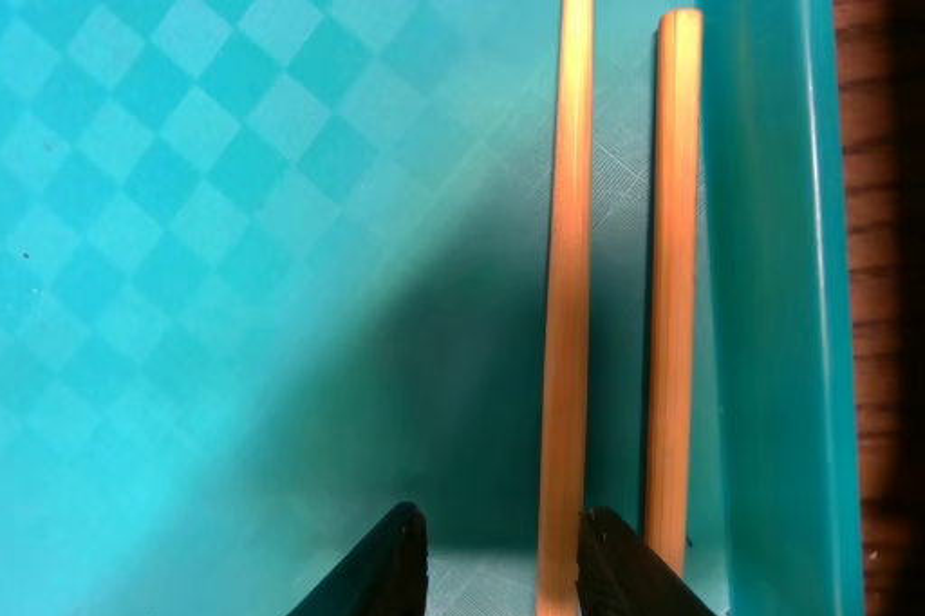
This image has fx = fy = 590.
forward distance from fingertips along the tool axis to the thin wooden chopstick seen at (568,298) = 2.1 cm.
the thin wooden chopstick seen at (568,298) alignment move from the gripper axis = Right by 1.1 cm; up by 3.3 cm.
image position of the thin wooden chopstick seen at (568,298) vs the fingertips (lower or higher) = Higher.
